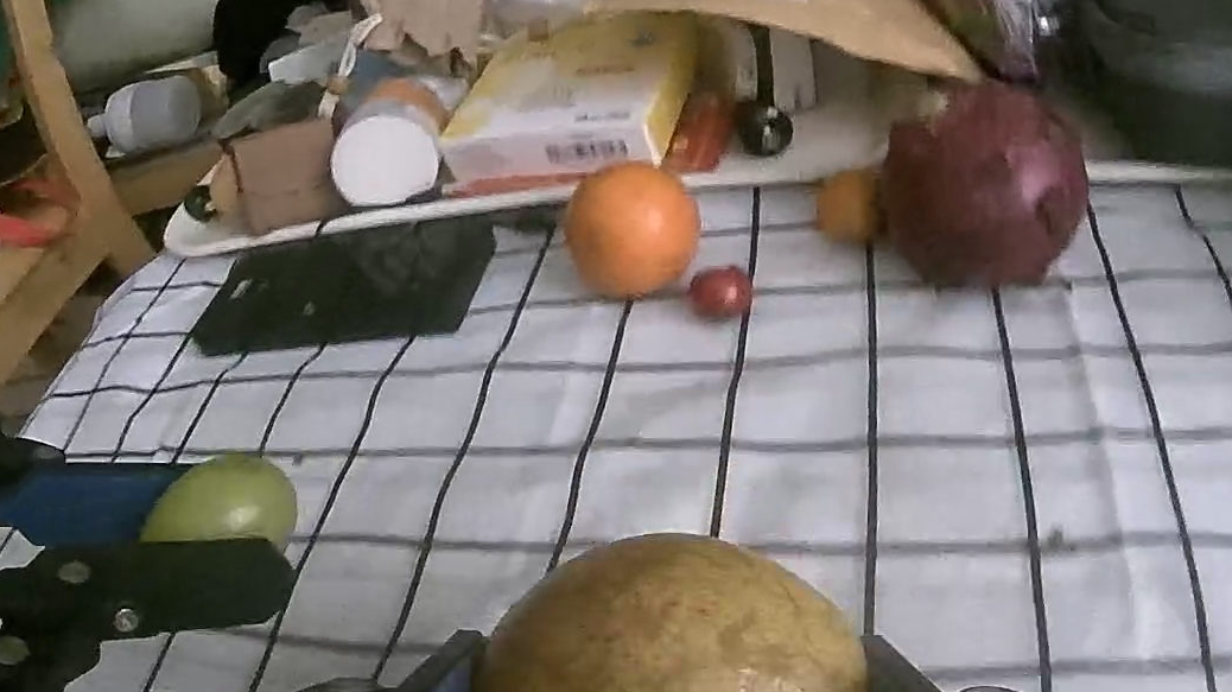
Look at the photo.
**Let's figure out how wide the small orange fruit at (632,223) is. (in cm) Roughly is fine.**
5 centimeters.

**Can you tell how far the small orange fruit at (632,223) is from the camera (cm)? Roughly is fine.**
32 centimeters.

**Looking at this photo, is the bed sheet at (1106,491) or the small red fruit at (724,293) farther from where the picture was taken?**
The small red fruit.

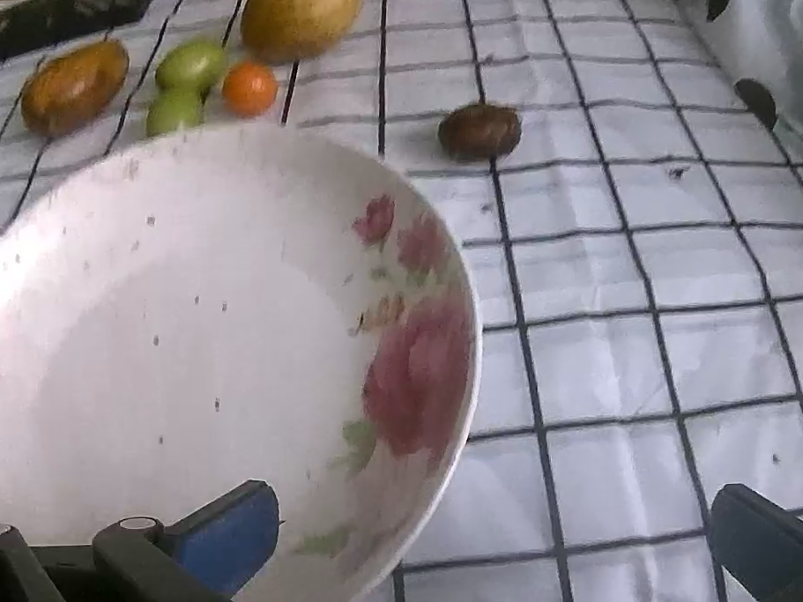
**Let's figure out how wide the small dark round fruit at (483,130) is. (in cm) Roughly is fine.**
3 centimeters.

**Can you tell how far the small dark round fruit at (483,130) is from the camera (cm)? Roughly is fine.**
26 centimeters.

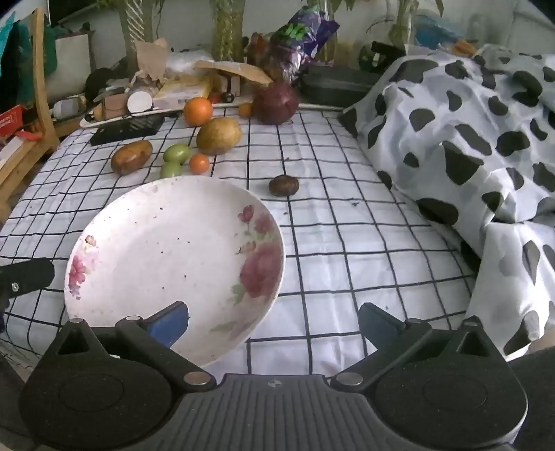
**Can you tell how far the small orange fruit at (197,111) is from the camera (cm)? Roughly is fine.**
38 centimeters.

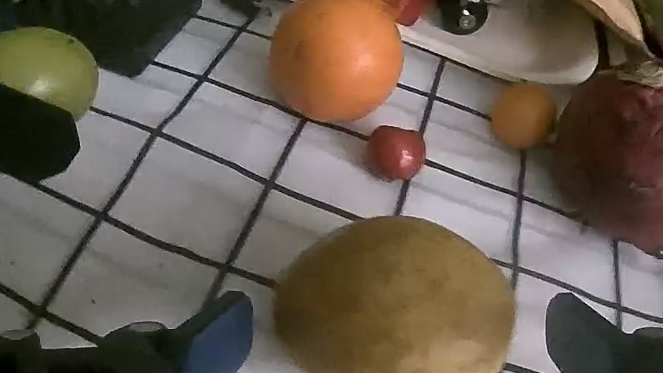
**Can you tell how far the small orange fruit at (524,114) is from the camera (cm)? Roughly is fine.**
25 centimeters.

